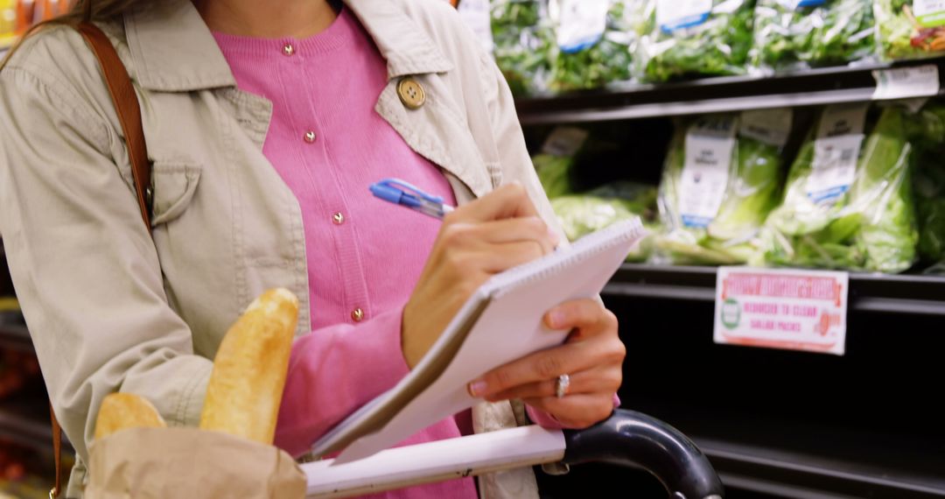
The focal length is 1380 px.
estimated depth of the baguette at <251, 368>:
870 millimetres.
range to the notepad:
860 millimetres.
nearer item, the plastic salad bag at <848, 197> vs the blue pen:
The blue pen.
camera depth of the spot at <272, 153>:
1193 millimetres.
